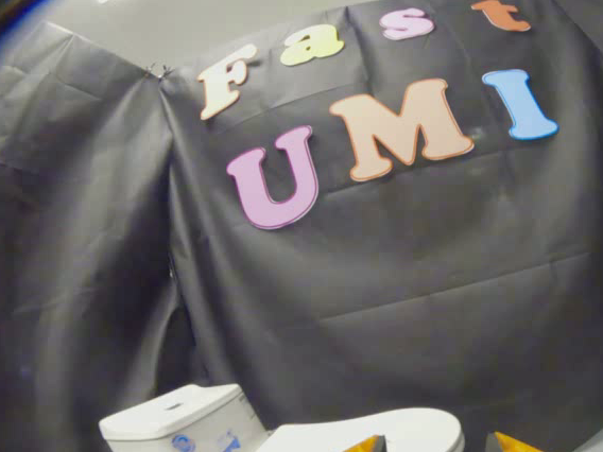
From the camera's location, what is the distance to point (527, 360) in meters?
0.644

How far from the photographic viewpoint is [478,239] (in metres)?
0.759

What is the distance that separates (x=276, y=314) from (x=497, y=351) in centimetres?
58.8

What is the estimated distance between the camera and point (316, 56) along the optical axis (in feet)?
3.700

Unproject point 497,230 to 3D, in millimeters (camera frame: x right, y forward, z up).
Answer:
(477, 748, -2)

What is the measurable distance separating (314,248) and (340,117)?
1.501 feet

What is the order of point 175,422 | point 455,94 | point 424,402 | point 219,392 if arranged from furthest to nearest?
point 455,94
point 424,402
point 219,392
point 175,422

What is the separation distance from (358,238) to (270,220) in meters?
0.263

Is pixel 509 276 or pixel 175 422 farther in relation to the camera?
pixel 509 276

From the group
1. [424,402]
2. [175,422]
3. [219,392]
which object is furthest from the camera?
[424,402]

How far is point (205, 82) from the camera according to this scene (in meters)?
1.322

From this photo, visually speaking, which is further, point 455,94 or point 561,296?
point 455,94

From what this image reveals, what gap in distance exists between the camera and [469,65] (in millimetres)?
911

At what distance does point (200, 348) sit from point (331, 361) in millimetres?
409

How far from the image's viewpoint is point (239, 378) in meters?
0.897

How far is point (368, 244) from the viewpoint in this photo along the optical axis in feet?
2.798

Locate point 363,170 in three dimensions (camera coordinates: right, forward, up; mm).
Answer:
(158, 909, 173)

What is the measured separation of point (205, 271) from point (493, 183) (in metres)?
0.864

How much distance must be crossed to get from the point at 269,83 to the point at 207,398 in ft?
3.648

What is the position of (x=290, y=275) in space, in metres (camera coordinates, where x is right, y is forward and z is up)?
(-0.032, 0.906, -0.146)

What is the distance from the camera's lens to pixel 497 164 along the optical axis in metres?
0.797

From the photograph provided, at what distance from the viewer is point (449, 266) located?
766 millimetres

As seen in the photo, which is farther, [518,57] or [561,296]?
[518,57]
